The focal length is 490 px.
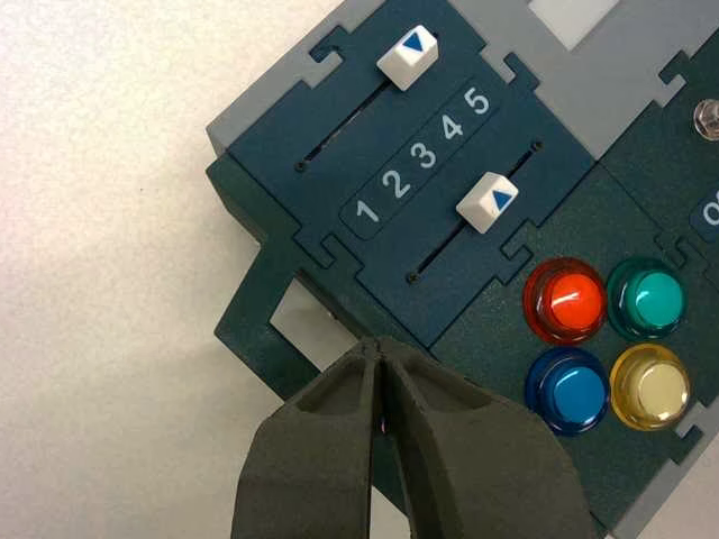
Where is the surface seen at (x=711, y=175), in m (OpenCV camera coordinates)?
(0.143, -0.038, 0.201)

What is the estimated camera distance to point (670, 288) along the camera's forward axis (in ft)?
0.603

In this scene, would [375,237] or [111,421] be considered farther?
[111,421]

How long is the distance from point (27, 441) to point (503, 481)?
0.245 meters

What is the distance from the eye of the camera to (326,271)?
17.0 centimetres

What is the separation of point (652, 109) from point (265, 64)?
0.601 ft

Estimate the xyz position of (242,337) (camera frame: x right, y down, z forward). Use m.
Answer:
(-0.041, 0.024, 0.167)

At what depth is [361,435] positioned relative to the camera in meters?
0.081

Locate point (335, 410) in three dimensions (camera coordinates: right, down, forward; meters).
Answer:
(-0.005, 0.026, 0.090)

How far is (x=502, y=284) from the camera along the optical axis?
18.2cm

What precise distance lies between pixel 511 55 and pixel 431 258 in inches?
3.38

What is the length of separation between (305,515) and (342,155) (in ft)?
0.428

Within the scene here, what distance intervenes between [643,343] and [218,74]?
23.4 cm

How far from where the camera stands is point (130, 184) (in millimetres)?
242

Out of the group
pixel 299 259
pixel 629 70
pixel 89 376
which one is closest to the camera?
pixel 299 259

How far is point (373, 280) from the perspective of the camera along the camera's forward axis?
0.173m

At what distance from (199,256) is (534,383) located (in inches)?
6.58

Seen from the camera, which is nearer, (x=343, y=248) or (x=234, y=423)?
(x=343, y=248)

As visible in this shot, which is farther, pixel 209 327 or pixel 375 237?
pixel 209 327

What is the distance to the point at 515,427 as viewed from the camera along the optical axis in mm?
81

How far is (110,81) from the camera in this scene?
0.243 m

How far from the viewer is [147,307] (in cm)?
24.0

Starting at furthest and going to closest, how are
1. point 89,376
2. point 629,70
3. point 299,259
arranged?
point 89,376 > point 629,70 > point 299,259
